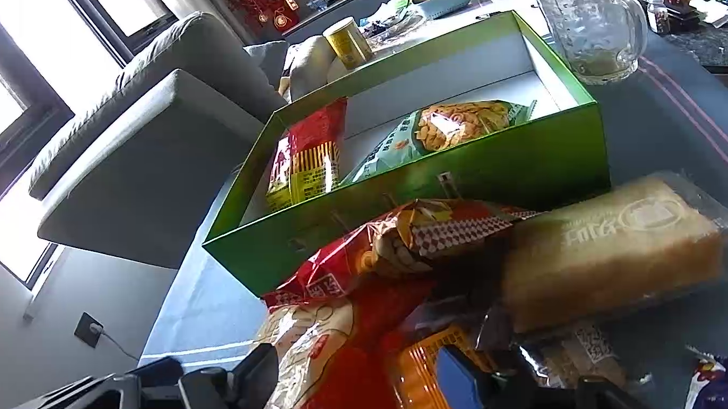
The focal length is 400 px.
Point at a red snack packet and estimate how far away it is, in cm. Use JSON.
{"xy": [414, 235], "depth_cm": 15.2}
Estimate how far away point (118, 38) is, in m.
1.459
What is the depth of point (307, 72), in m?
0.852
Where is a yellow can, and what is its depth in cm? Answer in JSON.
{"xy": [345, 36], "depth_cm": 85.5}
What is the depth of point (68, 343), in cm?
91.8
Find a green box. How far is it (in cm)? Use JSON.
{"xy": [546, 162], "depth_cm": 19.2}
